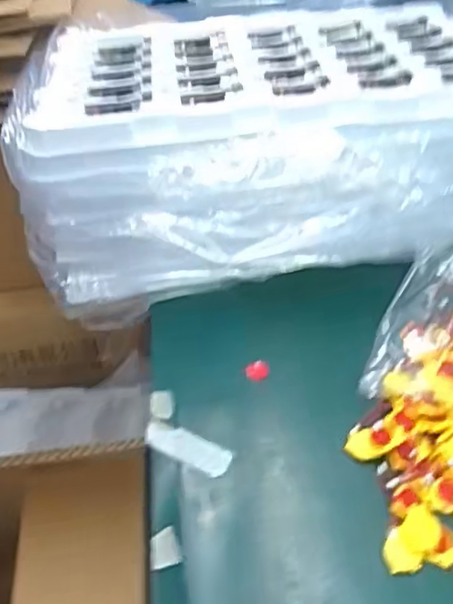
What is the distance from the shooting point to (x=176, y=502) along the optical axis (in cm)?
39.9

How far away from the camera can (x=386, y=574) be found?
35.7cm

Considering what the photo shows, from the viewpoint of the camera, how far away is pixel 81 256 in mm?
512

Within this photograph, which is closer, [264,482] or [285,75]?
[264,482]

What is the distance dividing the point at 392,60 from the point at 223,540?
1.355ft

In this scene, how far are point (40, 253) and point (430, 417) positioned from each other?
337mm

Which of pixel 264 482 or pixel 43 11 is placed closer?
pixel 264 482

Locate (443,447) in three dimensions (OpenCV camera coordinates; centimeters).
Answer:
(14.1, 9.2, 39.1)

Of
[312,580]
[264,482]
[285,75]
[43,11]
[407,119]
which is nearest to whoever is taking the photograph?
[312,580]

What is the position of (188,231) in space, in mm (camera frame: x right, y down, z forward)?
(-31, -59, 489)

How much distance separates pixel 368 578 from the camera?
14.04 inches

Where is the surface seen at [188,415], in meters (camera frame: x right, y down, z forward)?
(-0.025, 0.077, 0.443)

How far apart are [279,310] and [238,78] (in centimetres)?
20.7

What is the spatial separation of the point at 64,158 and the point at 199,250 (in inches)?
4.87

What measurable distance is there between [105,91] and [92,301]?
185mm

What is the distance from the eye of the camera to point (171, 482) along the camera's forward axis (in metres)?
0.409

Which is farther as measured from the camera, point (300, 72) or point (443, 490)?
point (300, 72)

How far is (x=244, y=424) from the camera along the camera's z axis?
43.5cm

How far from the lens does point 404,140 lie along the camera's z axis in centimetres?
45.5

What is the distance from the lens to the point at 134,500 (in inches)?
20.57

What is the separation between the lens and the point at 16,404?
87.7cm

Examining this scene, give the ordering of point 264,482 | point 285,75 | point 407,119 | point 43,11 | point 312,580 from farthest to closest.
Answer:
1. point 43,11
2. point 285,75
3. point 407,119
4. point 264,482
5. point 312,580

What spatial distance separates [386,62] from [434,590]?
0.415 metres
